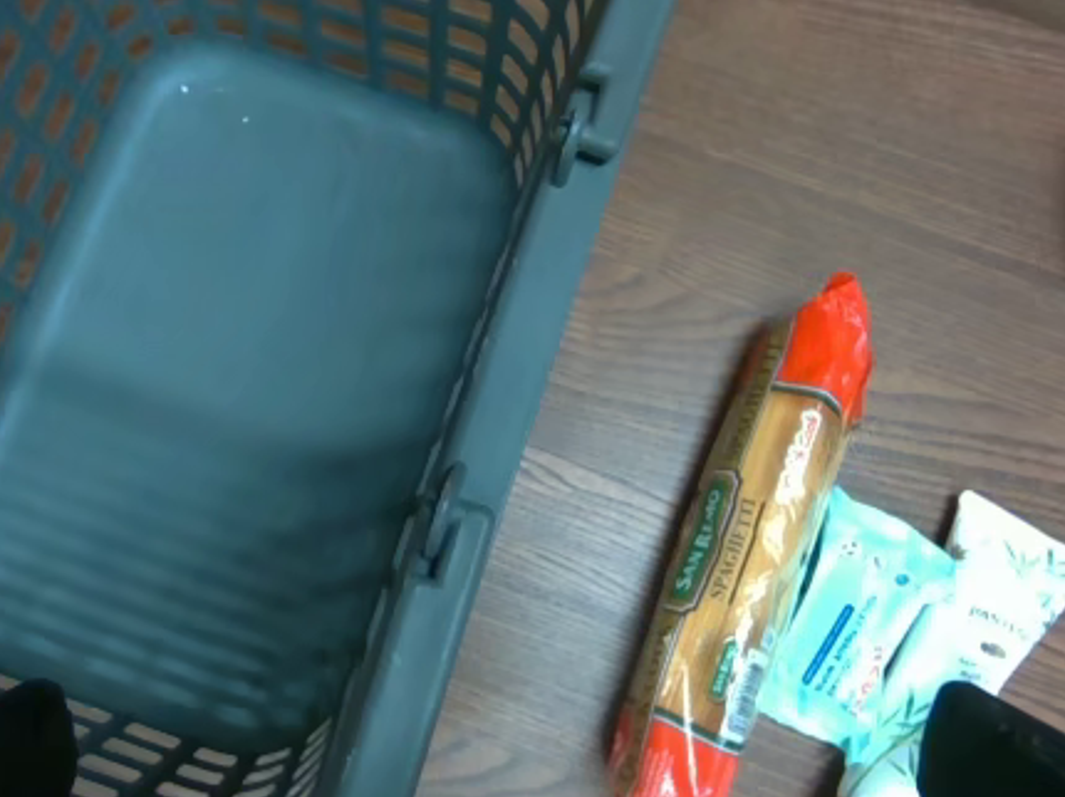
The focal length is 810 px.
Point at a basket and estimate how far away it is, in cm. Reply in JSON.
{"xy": [142, 251], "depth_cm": 44.3}
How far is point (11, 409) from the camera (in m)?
0.425
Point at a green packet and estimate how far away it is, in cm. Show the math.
Pixel: (880, 572)
Endpoints: (810, 733), (899, 521)
Size in pixels = √((899 − 810)² + (733 − 521)²) = 230 px
True size ≈ 12.3 cm
Depth = focal length × true size ÷ size in pixels = 810 × 12.3 ÷ 230 = 43.3 cm
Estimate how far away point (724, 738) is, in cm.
38.0
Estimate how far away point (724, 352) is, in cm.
47.3
